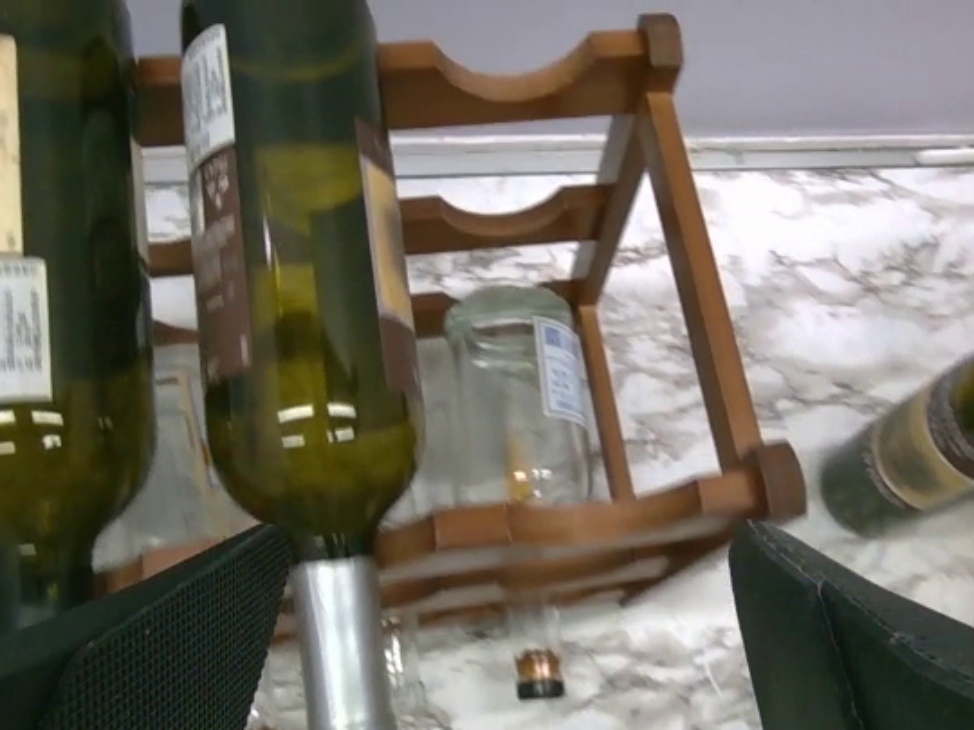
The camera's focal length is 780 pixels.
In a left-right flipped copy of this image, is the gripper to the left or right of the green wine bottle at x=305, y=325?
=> left
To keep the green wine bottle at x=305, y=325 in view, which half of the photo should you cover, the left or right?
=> right
